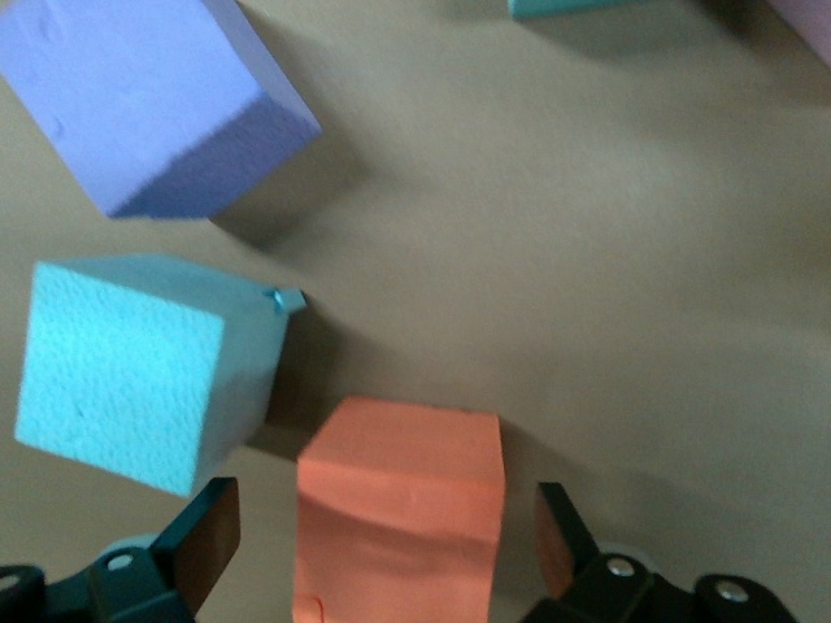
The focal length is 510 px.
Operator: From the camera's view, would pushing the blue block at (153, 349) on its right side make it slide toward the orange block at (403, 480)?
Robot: no
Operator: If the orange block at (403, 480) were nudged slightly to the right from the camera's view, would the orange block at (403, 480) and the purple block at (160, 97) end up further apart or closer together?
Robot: further apart
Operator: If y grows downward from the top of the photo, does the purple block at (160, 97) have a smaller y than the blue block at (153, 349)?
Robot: yes
